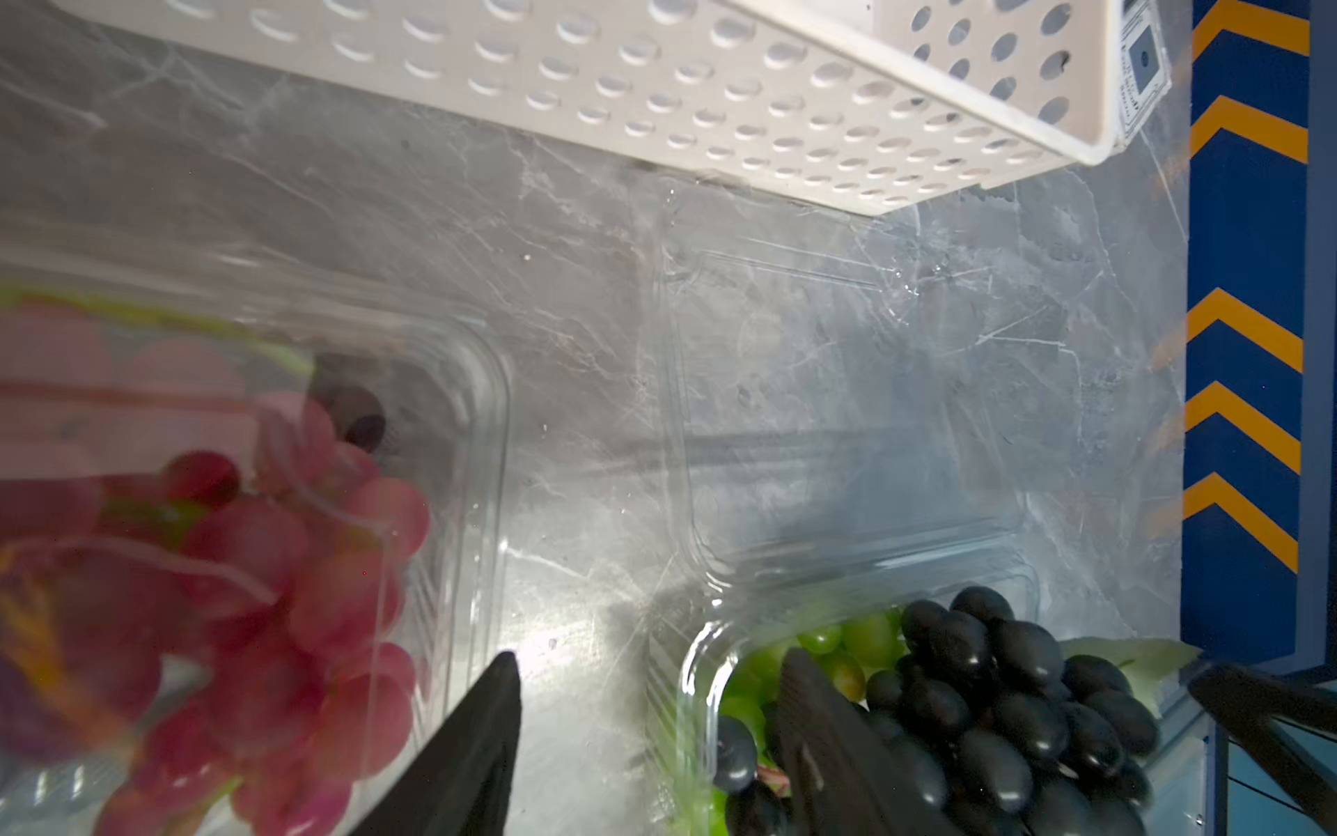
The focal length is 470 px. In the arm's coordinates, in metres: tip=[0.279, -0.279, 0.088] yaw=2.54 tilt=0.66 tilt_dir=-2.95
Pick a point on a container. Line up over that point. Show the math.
Container: at (378, 378)
Spot straight below the gripper: (553, 569)
Gap right in the picture ≈ -0.050 m
Gap up in the picture ≈ 0.059 m
Picture right, in the arm's axes = (cos(yaw), sin(yaw)) = (cos(2.54), sin(2.54)) = (-0.824, 0.566)
Picture up, in the arm's axes = (-sin(yaw), cos(yaw)) = (-0.566, -0.824)
Move = gap right · picture right + gap up · picture up = -0.050 · (-0.824, 0.566) + 0.059 · (-0.566, -0.824) = (0.008, -0.077) m
New position = tip + move = (0.279, -0.279) + (0.008, -0.077) = (0.287, -0.356) m
Length of the move = √(0.008² + (-0.077)²) = 0.077 m
Already lined up (within 0.02 m)? 0.077 ≥ 0.02, so no
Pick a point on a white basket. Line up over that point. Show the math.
White basket: at (791, 97)
Spot straight below the gripper: (553, 569)
Gap right in the picture ≈ 0.048 m
Gap up in the picture ≈ 0.129 m
Picture right, in the arm's axes = (cos(yaw), sin(yaw)) = (cos(2.54), sin(2.54)) = (-0.824, 0.566)
Picture up, in the arm's axes = (-sin(yaw), cos(yaw)) = (-0.566, -0.824)
Move = gap right · picture right + gap up · picture up = 0.048 · (-0.824, 0.566) + 0.129 · (-0.566, -0.824) = (-0.113, -0.079) m
New position = tip + move = (0.279, -0.279) + (-0.113, -0.079) = (0.166, -0.358) m
Length of the move = √((-0.113)² + (-0.079)²) = 0.138 m
Already lined up (within 0.02 m)? 0.138 ≥ 0.02, so no
